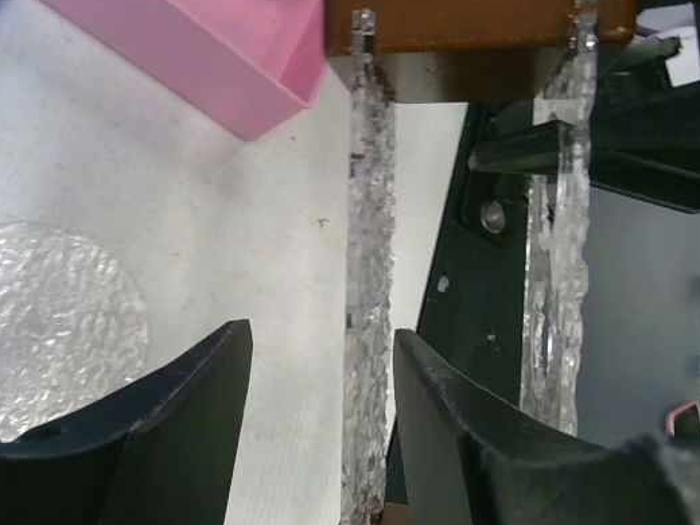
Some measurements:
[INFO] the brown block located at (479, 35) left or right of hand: right
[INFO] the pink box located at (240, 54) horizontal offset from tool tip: 4.6cm to the left
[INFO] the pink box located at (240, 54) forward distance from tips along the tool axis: 17.0cm
